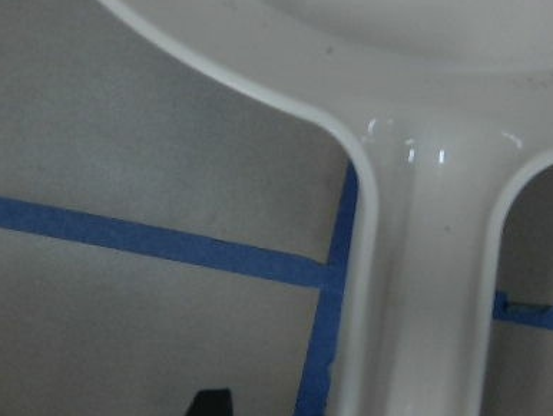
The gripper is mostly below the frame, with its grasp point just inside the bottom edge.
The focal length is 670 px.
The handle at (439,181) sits 0.059 metres from the gripper's fingertips.
